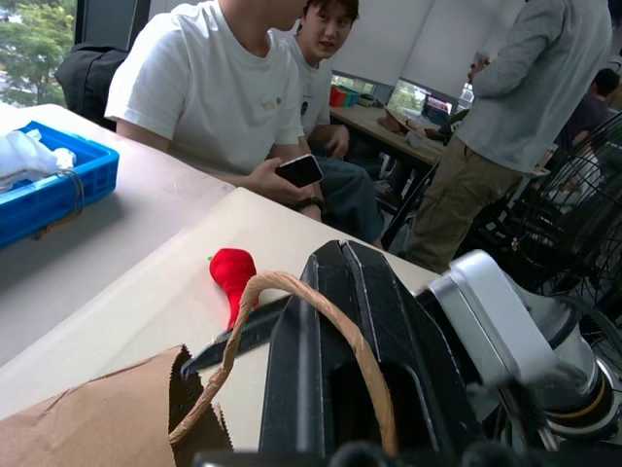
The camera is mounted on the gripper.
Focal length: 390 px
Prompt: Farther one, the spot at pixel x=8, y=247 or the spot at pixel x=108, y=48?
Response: The farther one is the spot at pixel x=108, y=48.

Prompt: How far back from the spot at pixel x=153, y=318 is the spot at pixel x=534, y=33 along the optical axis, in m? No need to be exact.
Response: 0.69 m farther.

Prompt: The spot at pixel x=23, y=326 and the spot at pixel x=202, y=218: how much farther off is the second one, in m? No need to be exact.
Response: Close to 0.24 m.

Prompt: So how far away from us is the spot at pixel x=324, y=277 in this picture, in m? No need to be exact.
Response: Its depth is about 0.07 m.

